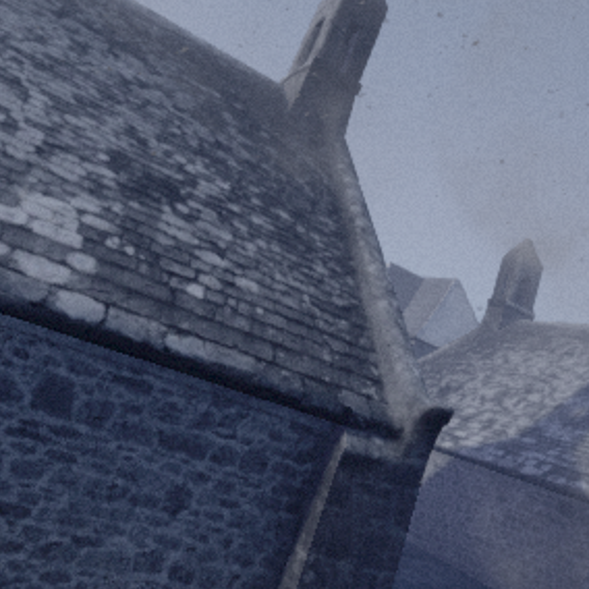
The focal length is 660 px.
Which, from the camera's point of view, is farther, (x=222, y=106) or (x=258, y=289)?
(x=222, y=106)

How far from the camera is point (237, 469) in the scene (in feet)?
26.5

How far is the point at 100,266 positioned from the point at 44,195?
1136 millimetres

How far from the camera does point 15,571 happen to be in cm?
728

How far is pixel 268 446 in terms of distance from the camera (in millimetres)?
8210

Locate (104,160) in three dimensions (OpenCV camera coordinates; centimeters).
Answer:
(-244, -185, 929)

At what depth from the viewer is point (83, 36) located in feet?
37.4

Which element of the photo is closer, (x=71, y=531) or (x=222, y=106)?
(x=71, y=531)

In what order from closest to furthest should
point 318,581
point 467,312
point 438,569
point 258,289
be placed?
point 318,581, point 258,289, point 438,569, point 467,312

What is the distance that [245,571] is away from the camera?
26.7 ft

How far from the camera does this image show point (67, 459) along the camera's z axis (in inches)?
292

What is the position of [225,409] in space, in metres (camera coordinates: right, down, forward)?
(-0.68, 1.20, 8.00)

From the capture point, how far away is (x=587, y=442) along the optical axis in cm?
1803

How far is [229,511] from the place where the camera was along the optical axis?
26.4 feet

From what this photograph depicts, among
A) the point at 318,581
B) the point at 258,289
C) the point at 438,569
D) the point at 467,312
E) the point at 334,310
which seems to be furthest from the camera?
the point at 467,312

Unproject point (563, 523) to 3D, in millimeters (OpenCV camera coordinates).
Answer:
(6716, 5565, 16595)

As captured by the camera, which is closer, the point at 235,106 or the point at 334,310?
the point at 334,310

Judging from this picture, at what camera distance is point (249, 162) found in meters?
11.5

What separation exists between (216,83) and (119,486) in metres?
8.11

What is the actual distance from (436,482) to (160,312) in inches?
621

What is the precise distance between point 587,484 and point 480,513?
3800mm

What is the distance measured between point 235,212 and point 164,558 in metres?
4.57

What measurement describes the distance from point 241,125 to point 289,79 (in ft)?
11.3
